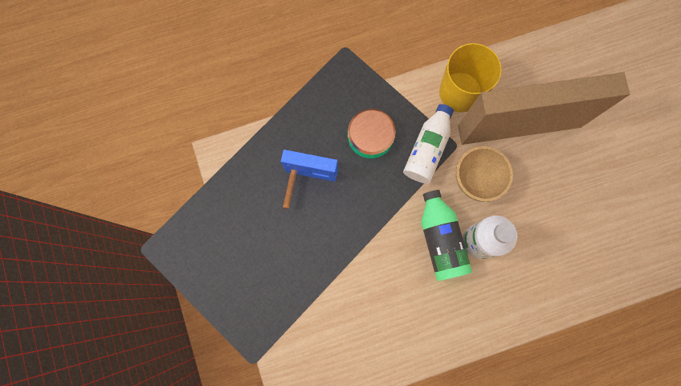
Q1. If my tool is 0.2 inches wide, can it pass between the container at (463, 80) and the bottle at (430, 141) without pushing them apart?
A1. Yep.

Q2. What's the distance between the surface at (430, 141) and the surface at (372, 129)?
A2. ~4.2 inches.

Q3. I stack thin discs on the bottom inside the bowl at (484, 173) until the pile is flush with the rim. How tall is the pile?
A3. ~1.8 inches.

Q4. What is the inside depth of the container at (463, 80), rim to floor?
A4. ~4.1 inches.

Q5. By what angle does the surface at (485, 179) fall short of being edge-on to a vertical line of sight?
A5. ~88°.

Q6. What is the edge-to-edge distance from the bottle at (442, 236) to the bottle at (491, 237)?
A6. ~0.2 inches.

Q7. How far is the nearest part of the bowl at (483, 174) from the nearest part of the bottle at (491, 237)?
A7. ~1.2 inches.

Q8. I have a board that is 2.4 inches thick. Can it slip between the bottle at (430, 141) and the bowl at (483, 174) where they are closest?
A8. Nope.

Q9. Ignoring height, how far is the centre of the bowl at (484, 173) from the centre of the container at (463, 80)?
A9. ~6.7 inches.

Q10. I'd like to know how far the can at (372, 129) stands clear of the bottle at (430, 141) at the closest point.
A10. ~1.5 inches.

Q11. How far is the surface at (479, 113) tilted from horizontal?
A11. ~90°.

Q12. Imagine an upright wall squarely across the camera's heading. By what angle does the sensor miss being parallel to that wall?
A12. ~79°.

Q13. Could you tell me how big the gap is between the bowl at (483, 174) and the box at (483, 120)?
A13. ~0.8 inches.

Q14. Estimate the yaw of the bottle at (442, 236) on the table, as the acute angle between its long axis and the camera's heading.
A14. ~11°.

